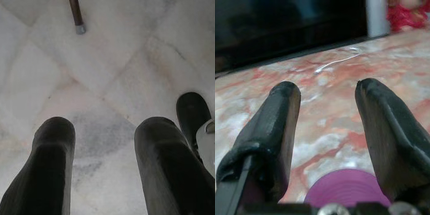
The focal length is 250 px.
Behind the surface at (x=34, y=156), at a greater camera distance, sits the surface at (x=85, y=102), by 54.6 centimeters.
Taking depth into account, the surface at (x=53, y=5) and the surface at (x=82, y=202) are 51.5 centimeters apart.
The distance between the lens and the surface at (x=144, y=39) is 61.2 centimeters.
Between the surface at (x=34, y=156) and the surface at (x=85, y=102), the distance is 54.8 centimeters.
